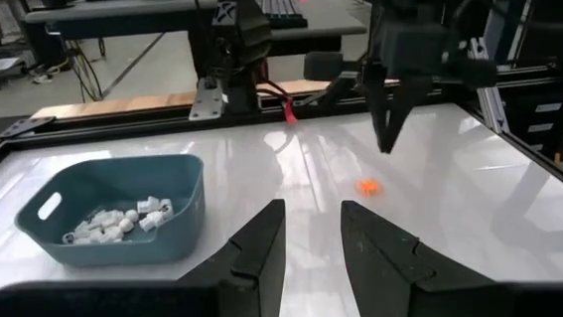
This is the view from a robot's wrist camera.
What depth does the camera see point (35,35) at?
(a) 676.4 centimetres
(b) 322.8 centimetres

(b)

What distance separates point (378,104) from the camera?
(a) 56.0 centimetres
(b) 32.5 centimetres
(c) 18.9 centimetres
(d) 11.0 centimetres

(b)

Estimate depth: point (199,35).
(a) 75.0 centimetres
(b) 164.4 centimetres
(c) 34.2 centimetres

(a)

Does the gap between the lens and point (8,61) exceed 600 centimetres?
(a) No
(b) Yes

(a)

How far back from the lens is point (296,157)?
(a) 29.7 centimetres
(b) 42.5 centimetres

(b)

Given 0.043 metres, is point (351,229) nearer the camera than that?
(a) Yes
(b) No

(b)

